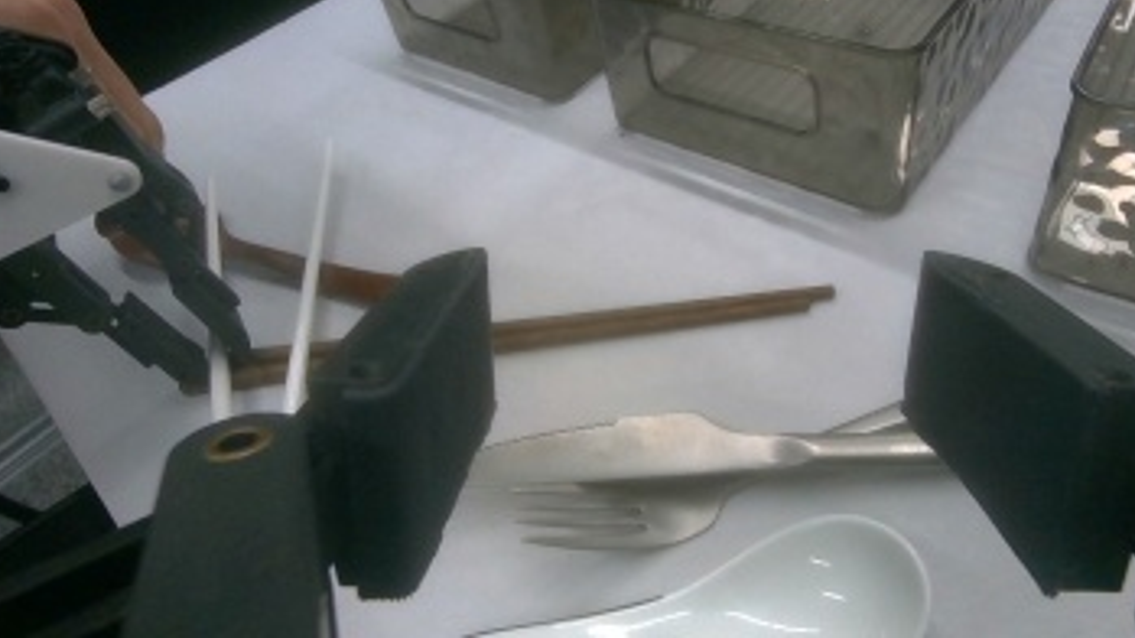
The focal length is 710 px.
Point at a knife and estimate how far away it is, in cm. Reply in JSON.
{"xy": [645, 447], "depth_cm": 21.6}
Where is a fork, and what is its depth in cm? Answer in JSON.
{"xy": [619, 515], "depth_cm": 21.4}
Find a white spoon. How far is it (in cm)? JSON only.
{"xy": [827, 581], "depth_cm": 18.5}
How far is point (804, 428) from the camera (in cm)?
22.9
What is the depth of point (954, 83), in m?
0.28
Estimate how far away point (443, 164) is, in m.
0.37
